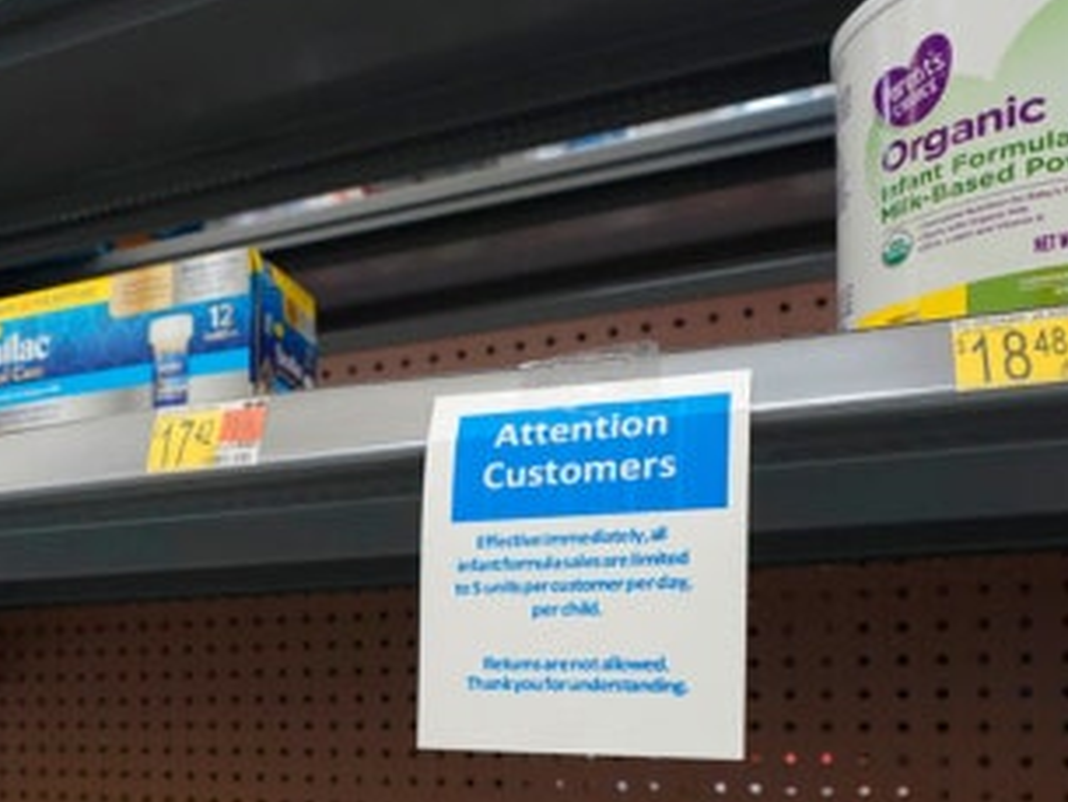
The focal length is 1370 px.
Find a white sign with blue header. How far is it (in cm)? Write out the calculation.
Pixel: (586, 569)
Endpoints: (548, 751), (628, 383)
Size in pixels = √((628 − 548)² + (751 − 383)²) = 377 px
True size ≈ 14.8 cm
Depth = focal length × true size / size in pixels = 1370 × 14.8 / 377 = 53.8 cm
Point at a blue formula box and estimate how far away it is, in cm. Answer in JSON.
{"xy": [89, 351], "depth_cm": 76.5}
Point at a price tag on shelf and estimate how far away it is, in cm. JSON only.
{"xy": [1059, 344], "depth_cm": 47.7}
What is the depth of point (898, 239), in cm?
53.2
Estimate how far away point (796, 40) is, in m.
0.819
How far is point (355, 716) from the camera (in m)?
0.992
